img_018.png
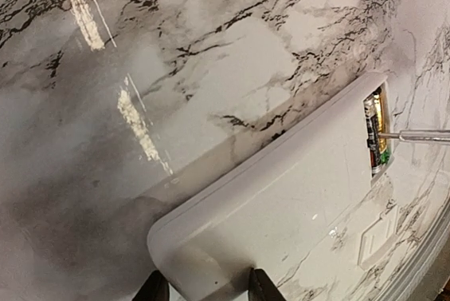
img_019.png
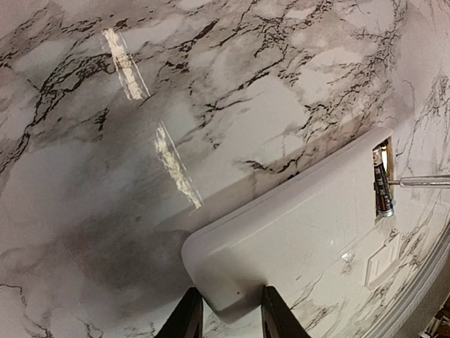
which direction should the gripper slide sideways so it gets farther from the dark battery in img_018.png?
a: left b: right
a
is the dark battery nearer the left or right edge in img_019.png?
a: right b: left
a
